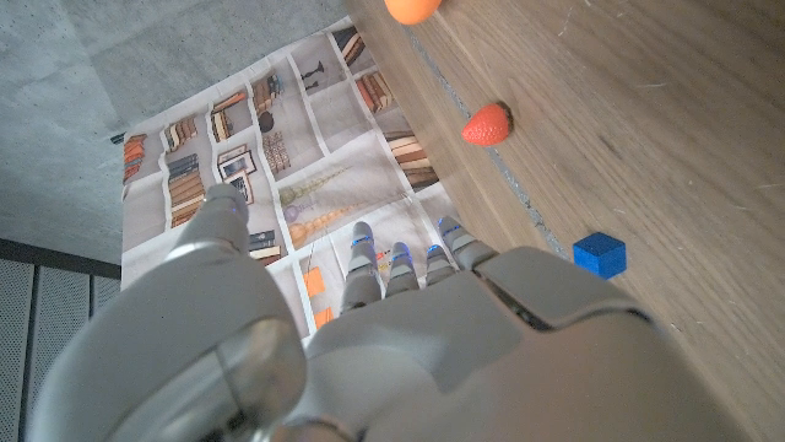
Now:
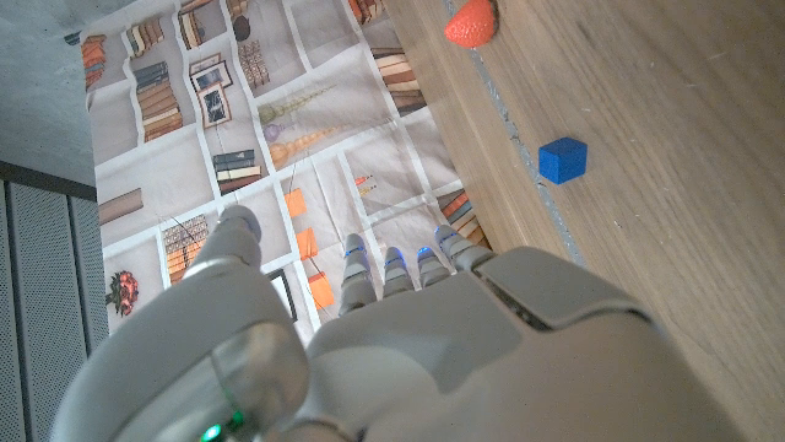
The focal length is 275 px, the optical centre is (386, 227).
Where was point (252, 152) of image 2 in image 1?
[272, 233]
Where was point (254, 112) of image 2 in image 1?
[275, 195]
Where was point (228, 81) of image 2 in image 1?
[252, 168]
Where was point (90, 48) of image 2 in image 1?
[131, 146]
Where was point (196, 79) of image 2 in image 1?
[223, 167]
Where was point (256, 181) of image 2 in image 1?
[276, 261]
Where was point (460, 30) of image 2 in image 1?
[477, 133]
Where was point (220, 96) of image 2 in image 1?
[244, 182]
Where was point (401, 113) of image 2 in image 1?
[415, 189]
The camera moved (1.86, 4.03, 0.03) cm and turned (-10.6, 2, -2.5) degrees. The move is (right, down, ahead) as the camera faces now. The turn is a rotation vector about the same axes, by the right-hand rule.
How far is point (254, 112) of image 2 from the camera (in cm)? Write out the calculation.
Same point in image 1: (275, 195)
Lens distortion: small, but non-square pixels can throw off triangulation
Estimated depth ≈ 67.2 cm
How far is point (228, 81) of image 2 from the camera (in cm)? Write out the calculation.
Same point in image 1: (252, 168)
Lens distortion: small, but non-square pixels can throw off triangulation
Estimated depth ≈ 69.9 cm
